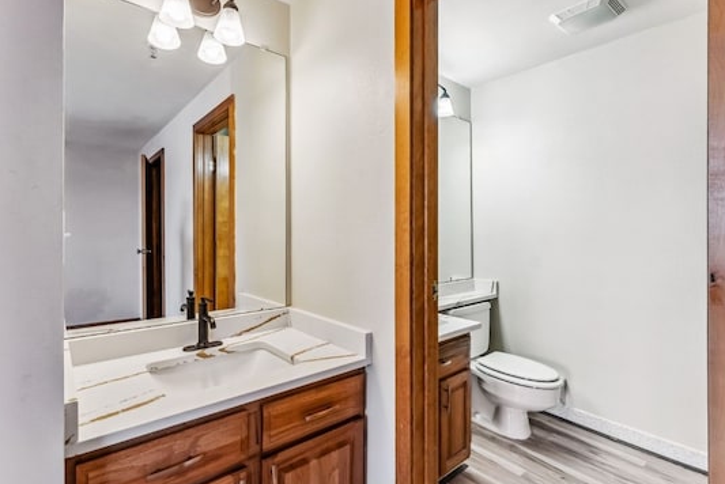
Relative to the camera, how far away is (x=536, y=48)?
235cm

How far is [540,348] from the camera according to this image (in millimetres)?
2618

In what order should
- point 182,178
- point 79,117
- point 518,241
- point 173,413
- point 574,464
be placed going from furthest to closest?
point 518,241, point 574,464, point 182,178, point 79,117, point 173,413

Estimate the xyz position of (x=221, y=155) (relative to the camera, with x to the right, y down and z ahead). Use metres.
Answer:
(-0.69, -0.42, 1.71)

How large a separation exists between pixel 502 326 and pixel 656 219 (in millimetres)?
1151

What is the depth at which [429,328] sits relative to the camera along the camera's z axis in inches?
51.3

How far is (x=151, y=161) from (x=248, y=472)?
49.3 inches

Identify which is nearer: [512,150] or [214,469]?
[214,469]

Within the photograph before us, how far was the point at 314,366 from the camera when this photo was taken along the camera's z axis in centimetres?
126

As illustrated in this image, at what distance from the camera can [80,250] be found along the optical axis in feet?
4.24

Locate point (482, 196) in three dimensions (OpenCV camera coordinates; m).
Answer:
(0.92, -0.35, 2.92)

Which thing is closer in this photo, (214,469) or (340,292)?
(214,469)

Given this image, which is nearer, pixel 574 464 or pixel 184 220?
pixel 184 220

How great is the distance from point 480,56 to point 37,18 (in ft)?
7.94

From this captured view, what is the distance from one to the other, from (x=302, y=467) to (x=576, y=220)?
220 centimetres

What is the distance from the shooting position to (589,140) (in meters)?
2.39

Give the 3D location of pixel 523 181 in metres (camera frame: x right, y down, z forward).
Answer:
(1.13, -0.43, 2.70)

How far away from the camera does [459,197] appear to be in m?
2.84

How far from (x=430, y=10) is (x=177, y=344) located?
5.16 feet

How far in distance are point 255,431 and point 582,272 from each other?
223cm

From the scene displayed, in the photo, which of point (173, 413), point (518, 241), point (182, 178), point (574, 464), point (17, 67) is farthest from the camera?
point (518, 241)

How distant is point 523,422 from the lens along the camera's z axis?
7.52 feet

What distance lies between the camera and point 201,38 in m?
1.54
